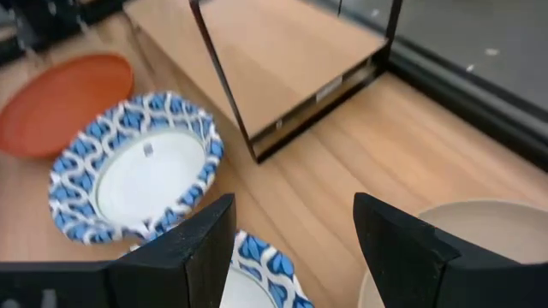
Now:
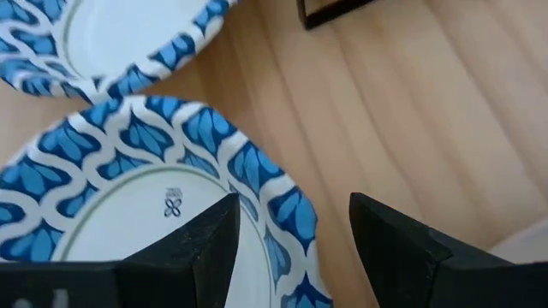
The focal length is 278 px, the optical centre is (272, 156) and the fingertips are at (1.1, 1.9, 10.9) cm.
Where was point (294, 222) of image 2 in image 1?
[282, 267]
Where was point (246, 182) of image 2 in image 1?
[251, 257]
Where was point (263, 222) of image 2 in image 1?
[265, 278]
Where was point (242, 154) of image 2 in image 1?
[246, 242]
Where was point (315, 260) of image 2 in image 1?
[299, 284]
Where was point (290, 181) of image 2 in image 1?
[274, 249]
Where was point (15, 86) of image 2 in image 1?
[85, 241]
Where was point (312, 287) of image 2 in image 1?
[300, 297]
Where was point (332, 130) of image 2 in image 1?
[289, 218]
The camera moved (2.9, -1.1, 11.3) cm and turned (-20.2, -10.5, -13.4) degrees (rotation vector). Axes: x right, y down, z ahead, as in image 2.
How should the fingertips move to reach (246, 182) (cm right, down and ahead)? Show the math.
In image 1: (251, 257)
Lens distortion: small
Corrected for the turn = (251, 257) rotated by (20.2, 10.5, 13.4) degrees = (291, 154)
Shift in x = 291 - 246 = 45 px
Pixels from centre = 291 - 272 = 19 px
Depth = (focal length * move right - pixels from centre * move ahead) / shift = (278 * 2.9 - 19 * 11.3) / 45 = (806.2 - 214.7) / 45 = 591.5 / 45 = 13.1 cm
Right of the camera = (x - centre x) * depth / focal length = (246 - 272) * 13.1 / 278 = -1.2 cm
Down from the camera = (y - centre y) * depth / focal length = (182 - 156) * 13.1 / 278 = 1.2 cm
Offset = (right, down, depth) - fingertips = (-1.2, 1.2, 13.1) - (1.1, 1.9, 10.9) = (-2.3, -0.7, 2.2) cm
Would closing now pinch that exact spot? no
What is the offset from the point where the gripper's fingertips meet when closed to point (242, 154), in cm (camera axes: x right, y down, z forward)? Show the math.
In image 1: (246, 242)
Lens distortion: small
Corrected for the turn = (246, 242) rotated by (20.2, 10.5, 13.4) degrees = (290, 140)
Shift in x = 290 - 242 = 48 px
Pixels from centre = 290 - 272 = 18 px
Depth = (focal length * move right - pixels from centre * move ahead) / shift = (278 * 2.9 - 18 * 11.3) / 48 = (806.2 - 203.4) / 48 = 602.8 / 48 = 12.6 cm
Right of the camera = (x - centre x) * depth / focal length = (242 - 272) * 12.6 / 278 = -1.4 cm
Down from the camera = (y - centre y) * depth / focal length = (154 - 156) * 12.6 / 278 = -0.1 cm
Offset = (right, down, depth) - fingertips = (-1.4, -0.1, 12.6) - (1.1, 1.9, 10.9) = (-2.5, -2.0, 1.7) cm
Would closing now pinch that exact spot? no
